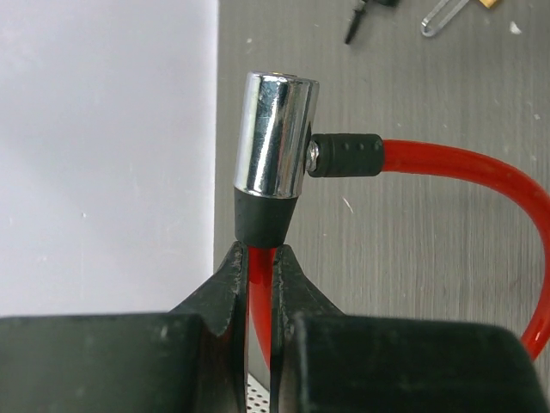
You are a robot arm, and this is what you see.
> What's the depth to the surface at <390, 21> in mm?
430
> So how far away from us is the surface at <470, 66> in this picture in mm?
362
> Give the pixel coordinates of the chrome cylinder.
<274, 132>
